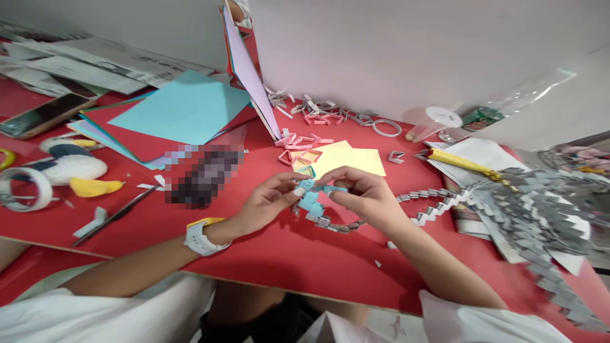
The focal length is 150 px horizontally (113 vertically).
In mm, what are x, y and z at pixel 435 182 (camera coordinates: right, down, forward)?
(322, 33, 376)

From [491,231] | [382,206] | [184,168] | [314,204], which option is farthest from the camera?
[491,231]

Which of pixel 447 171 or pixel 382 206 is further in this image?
pixel 447 171

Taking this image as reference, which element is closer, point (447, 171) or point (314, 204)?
point (314, 204)

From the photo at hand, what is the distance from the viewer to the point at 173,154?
0.264 metres

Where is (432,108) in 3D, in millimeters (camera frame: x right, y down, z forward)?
(306, -209, 367)

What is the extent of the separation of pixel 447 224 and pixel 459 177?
0.164 metres

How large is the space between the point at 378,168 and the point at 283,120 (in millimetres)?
310

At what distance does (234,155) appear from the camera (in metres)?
0.319

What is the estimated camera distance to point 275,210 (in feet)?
0.625

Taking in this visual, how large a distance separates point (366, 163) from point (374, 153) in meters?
0.049

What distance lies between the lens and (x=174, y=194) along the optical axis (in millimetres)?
262

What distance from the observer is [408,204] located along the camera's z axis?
0.337 m

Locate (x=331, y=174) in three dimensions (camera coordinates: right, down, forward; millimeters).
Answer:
(28, 3, 180)

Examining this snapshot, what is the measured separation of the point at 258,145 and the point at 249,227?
0.840ft

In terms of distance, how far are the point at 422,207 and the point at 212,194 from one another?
0.449m

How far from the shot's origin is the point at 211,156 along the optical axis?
0.974 ft

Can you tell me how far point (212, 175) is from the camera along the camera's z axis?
11.64 inches

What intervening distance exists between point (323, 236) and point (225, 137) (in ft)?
1.201

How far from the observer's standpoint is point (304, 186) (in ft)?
0.650

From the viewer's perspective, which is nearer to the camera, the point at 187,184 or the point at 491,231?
the point at 187,184

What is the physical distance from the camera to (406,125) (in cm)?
50.1

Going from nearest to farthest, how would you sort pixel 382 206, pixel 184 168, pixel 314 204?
pixel 382 206
pixel 314 204
pixel 184 168
